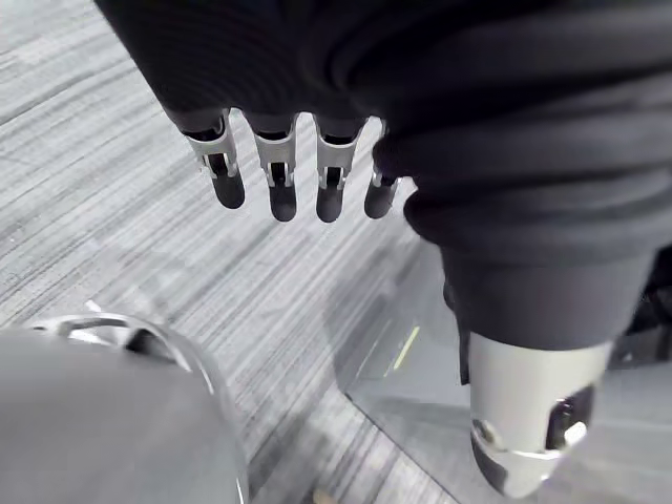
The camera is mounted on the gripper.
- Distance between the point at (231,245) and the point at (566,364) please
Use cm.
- 60.6 cm
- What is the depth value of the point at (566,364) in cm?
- 5.9 cm
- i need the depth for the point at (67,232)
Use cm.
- 50.7 cm
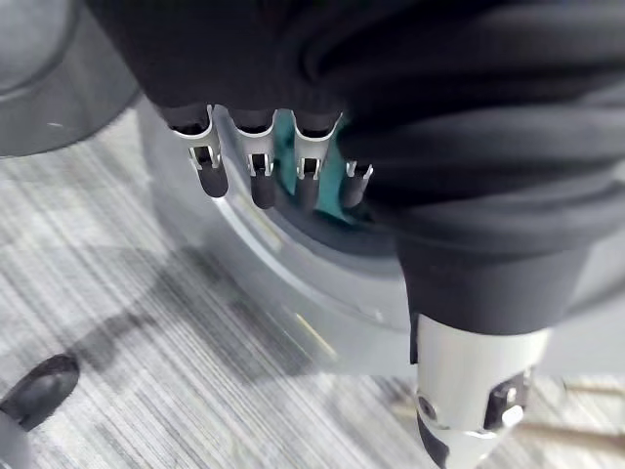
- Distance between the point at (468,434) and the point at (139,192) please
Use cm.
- 67.4 cm
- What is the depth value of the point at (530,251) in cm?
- 7.7 cm
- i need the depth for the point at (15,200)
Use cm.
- 53.9 cm
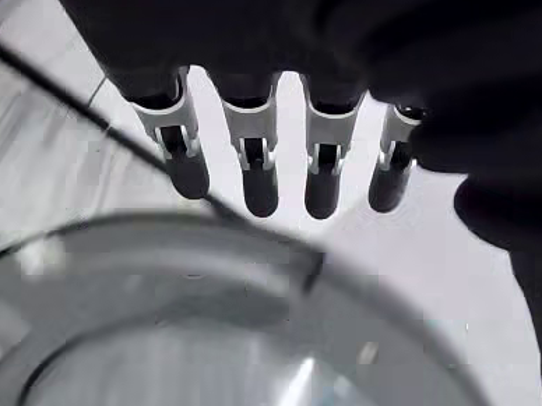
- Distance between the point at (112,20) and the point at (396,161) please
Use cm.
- 10.6 cm
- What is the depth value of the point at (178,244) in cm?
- 26.7 cm
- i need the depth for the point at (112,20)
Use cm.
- 8.0 cm
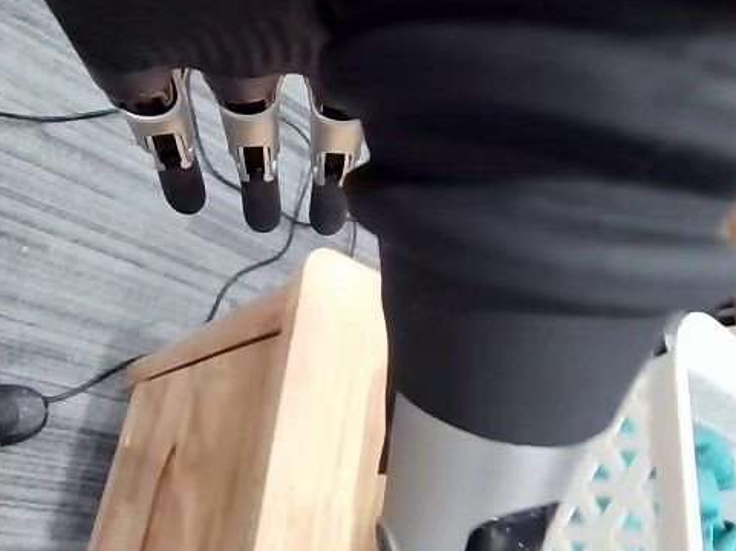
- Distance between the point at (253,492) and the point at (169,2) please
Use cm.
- 22.4 cm
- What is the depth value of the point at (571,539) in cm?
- 16.8 cm
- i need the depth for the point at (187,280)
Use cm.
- 69.0 cm
